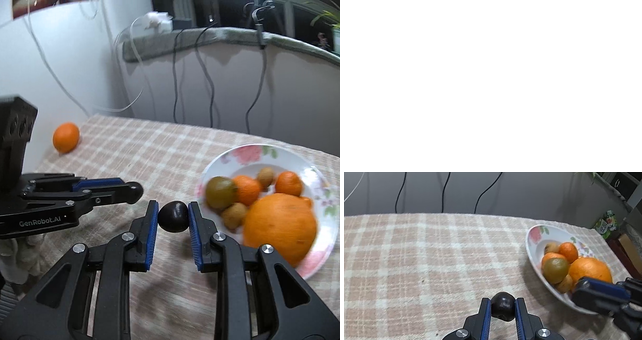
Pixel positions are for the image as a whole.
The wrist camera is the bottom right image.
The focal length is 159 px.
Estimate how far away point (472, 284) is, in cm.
18.0
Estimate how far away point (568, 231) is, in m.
0.40
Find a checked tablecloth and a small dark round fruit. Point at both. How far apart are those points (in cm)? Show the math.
Checked tablecloth: at (403, 271), depth ≈ 15.2 cm
Small dark round fruit: at (503, 308), depth ≈ 12.1 cm
Offset across the image ≈ 11.5 cm
Depth offset = 15.2 - 12.1 = 3.1 cm
Straight-line distance = sqrt(offset across the image^2 + depth offset^2) = sqrt(11.5^2 + 3.1^2) = 11.9 cm
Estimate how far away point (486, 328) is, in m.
0.09
